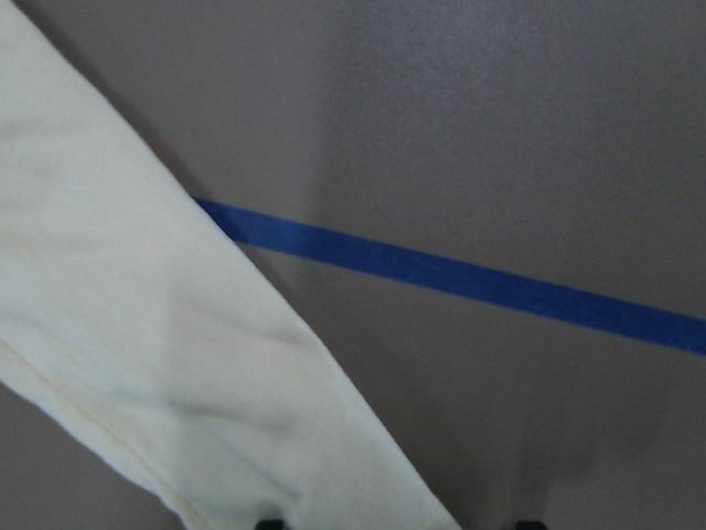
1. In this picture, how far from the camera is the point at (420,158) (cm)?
14.8 cm
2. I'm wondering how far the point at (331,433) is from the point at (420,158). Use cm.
8.3 cm
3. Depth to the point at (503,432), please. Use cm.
15.0 cm
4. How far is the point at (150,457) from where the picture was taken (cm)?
15.2 cm
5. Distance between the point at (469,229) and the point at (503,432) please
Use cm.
6.1 cm
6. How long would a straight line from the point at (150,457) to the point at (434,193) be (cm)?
11.4 cm
